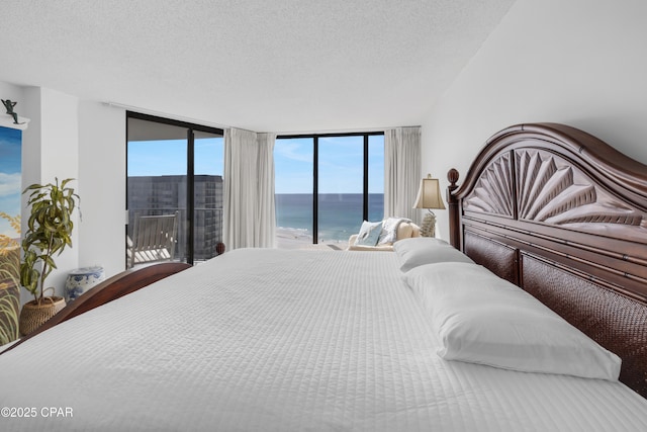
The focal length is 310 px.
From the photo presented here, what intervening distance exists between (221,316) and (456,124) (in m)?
2.77

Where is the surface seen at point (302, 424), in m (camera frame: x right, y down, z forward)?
(-0.04, 0.44, 0.66)

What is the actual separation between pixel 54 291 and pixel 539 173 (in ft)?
15.0

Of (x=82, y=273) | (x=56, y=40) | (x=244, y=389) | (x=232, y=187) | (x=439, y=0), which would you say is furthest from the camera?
(x=232, y=187)

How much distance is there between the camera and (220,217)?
213 inches

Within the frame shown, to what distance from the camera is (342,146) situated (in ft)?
18.2

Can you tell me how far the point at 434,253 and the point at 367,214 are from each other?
354 cm

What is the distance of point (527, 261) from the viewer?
4.81 ft

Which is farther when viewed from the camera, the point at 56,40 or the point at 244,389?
the point at 56,40

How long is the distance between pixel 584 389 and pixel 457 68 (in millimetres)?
2736

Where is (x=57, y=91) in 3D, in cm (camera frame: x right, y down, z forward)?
(-296, -138, 346)

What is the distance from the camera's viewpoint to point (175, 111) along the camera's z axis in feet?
13.9

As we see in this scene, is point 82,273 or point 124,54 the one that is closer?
point 124,54

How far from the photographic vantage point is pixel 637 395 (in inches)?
30.6

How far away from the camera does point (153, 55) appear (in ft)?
8.36

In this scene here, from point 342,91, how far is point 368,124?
1.63 meters

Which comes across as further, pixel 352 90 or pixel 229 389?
pixel 352 90

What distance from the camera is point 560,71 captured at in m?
1.41

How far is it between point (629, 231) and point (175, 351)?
135 cm

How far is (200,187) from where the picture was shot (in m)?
5.11

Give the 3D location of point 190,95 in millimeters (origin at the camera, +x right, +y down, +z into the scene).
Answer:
(-1521, -1376, 3568)

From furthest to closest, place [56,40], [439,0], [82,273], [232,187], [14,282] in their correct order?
1. [232,187]
2. [82,273]
3. [14,282]
4. [56,40]
5. [439,0]

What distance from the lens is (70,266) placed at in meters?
3.66
